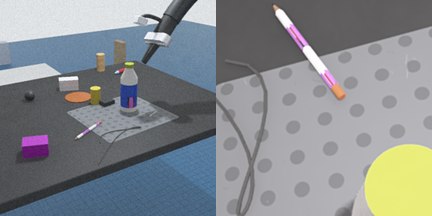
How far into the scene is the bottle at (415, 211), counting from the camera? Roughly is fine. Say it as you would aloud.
Twelve centimetres.
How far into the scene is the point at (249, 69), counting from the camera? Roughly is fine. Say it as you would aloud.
Thirty-eight centimetres.
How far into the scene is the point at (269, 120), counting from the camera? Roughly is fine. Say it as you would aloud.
Thirty-five centimetres.
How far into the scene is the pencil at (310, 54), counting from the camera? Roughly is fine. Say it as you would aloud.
Thirty-six centimetres.
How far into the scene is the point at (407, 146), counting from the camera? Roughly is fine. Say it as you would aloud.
Thirteen centimetres.
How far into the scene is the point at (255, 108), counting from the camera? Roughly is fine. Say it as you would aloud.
Thirty-six centimetres.
